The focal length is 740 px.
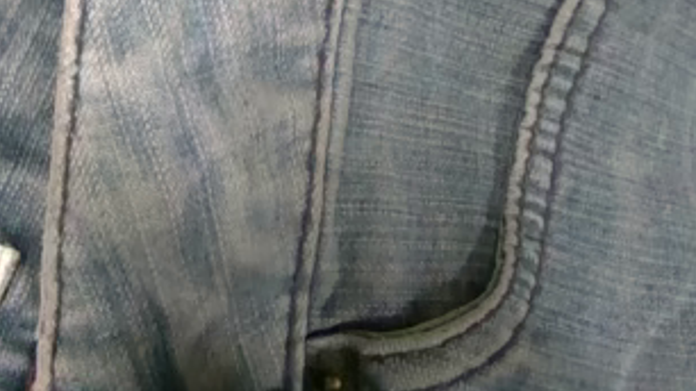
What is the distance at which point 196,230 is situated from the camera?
0.12 meters

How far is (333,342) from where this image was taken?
0.13 metres

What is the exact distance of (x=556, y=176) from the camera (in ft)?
0.50

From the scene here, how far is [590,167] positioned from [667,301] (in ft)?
0.12

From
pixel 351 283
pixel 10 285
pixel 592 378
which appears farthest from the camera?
pixel 592 378

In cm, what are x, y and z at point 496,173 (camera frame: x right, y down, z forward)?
(2.9, -0.4, 14.7)

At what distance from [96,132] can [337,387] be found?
6.0 centimetres

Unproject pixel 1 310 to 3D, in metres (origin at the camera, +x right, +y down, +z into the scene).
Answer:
(-0.050, 0.016, 0.103)

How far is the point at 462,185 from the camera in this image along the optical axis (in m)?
0.14

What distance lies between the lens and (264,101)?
0.400 ft

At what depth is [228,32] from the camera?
117mm

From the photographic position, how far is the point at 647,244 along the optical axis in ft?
0.54

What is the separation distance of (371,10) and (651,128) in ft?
0.23

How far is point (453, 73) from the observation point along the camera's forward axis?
14.3 centimetres

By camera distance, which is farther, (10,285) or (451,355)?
(451,355)

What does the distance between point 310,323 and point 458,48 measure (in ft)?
0.20

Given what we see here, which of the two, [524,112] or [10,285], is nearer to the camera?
[10,285]

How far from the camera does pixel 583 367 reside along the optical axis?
156 millimetres

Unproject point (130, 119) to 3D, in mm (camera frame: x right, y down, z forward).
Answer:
(-33, -11, 109)

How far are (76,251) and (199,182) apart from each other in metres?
0.02

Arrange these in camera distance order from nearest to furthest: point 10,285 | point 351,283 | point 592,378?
point 10,285
point 351,283
point 592,378

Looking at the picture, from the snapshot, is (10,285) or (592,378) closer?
(10,285)

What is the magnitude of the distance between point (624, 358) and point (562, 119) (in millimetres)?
53
